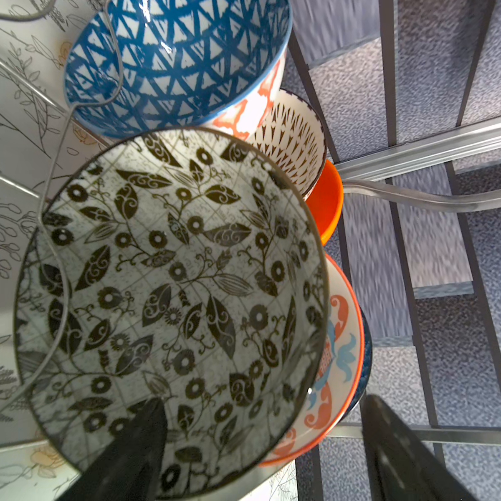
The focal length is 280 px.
The planar move that aligns the end effector with the orange bowl located at (327, 197) is 6 cm to the right and 1 cm up.
With respect to the gripper tips, the lateral displacement of the black-and-white floral bowl located at (182, 228) is 4 cm to the left.
